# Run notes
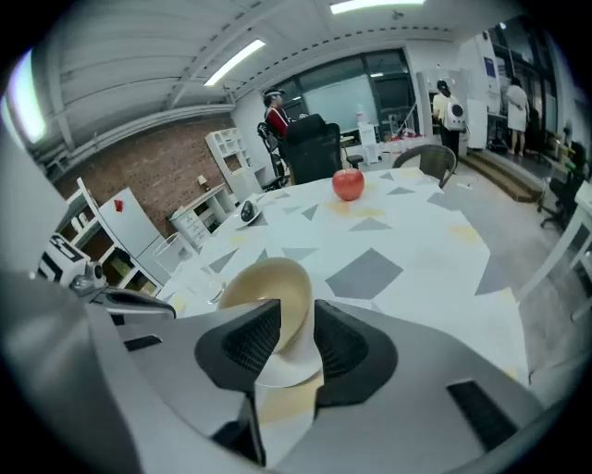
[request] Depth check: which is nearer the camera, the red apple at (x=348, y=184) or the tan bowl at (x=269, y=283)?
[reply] The tan bowl.
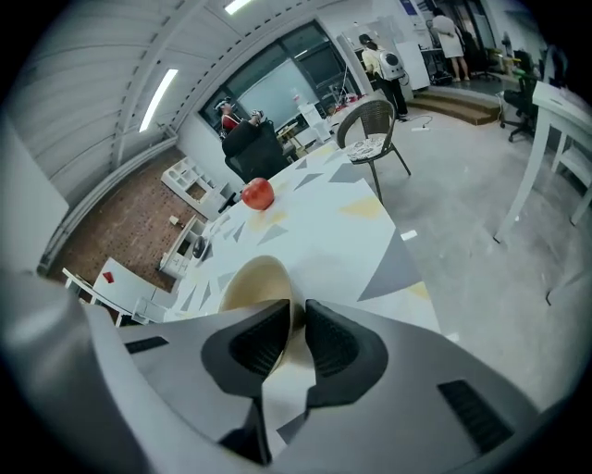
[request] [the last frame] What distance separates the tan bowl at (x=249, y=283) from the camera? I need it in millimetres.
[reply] 150mm.
